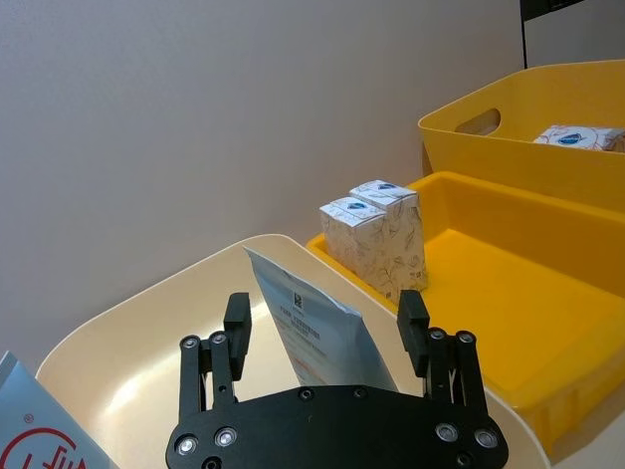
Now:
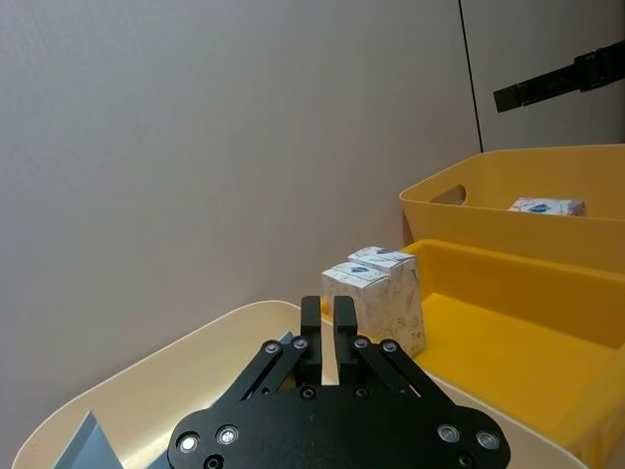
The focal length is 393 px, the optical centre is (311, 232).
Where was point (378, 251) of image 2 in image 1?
[380, 186]
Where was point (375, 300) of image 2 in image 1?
[368, 239]
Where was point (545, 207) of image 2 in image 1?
[578, 138]
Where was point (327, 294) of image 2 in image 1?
[325, 230]
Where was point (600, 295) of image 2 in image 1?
[623, 243]
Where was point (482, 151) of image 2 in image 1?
[525, 67]
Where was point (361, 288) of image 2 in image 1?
[352, 226]
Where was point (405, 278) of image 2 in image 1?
[404, 216]
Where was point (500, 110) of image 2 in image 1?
[525, 17]
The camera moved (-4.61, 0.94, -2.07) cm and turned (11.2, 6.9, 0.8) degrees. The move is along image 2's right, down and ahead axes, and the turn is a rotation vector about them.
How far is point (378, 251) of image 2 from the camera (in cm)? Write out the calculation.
Match in image 1: (380, 186)
Lens distortion: small
With the camera's turn undone = (380, 186) rotated by (-11.2, -6.9, -0.8) degrees = (332, 263)
Disparity in x = 332 - 378 = -46 px
Pixels from centre = 332 - 311 = 21 px
Depth = (focal length · move right - pixels from centre · move ahead) / disparity = (393 · (-4.61) - 21 · (-2.07)) / (-46) = (-1811.73 - (-43.47)) / (-46) = -1768.26 / (-46) = 38.4 cm
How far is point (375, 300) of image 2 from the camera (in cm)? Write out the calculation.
Match in image 1: (368, 239)
Lens distortion: small
With the camera's turn undone = (368, 239) rotated by (-11.2, -6.9, -0.8) degrees = (322, 316)
Disparity in x = 322 - 375 = -53 px
Pixels from centre = 322 - 311 = 11 px
Depth = (focal length · move right - pixels from centre · move ahead) / disparity = (393 · (-4.61) - 11 · (-2.07)) / (-53) = (-1811.73 - (-22.77)) / (-53) = -1788.96 / (-53) = 33.8 cm
